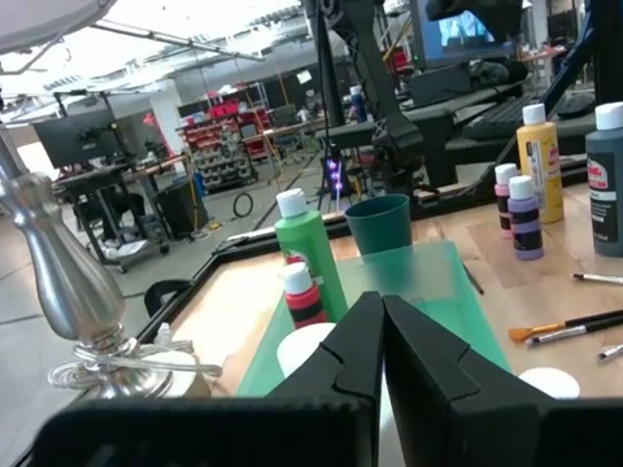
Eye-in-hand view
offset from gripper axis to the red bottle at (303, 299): 4.9 cm to the left / 13.8 cm down
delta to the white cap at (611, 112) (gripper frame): 26.9 cm to the right / 3.1 cm up / 35.7 cm forward
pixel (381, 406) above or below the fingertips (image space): below
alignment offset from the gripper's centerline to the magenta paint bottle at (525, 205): 20.0 cm to the right / 7.5 cm down
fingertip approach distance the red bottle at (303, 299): 26.4 cm
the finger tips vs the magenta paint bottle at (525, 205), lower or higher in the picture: lower
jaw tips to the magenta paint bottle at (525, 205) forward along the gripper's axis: 37.4 cm
